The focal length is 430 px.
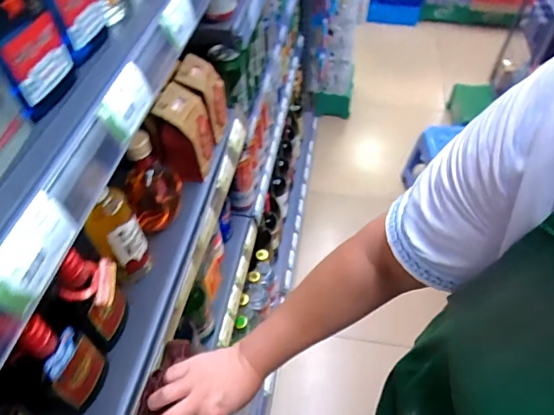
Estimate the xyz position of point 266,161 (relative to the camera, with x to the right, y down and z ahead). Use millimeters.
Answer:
(-30, -132, 1244)

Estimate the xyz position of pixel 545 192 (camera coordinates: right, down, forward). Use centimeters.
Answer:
(13.5, -0.8, 21.6)

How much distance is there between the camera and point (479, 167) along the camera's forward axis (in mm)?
261

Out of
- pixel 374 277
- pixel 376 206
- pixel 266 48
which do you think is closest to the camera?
pixel 374 277

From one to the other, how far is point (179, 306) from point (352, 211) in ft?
4.87

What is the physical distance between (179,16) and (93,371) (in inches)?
15.64

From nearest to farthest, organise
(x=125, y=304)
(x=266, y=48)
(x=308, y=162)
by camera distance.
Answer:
(x=125, y=304), (x=266, y=48), (x=308, y=162)

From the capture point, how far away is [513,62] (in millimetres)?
2165

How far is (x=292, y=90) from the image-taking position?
164.1 cm

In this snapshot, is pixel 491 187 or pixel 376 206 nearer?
pixel 491 187

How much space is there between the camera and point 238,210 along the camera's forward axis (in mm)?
1118

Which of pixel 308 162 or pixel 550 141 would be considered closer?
pixel 550 141

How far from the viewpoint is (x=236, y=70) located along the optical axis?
79.8 centimetres

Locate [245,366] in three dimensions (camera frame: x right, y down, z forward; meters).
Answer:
(-0.036, 0.182, 0.498)

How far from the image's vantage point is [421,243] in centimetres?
31.4

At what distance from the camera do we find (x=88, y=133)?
33.4cm

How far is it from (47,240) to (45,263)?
0.01 m

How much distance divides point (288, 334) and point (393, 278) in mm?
131

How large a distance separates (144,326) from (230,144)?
1.173 feet

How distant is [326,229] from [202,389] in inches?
56.69

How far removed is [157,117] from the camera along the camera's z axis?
603 millimetres

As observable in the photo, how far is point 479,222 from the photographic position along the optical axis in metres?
0.27

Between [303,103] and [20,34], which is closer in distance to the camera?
[20,34]
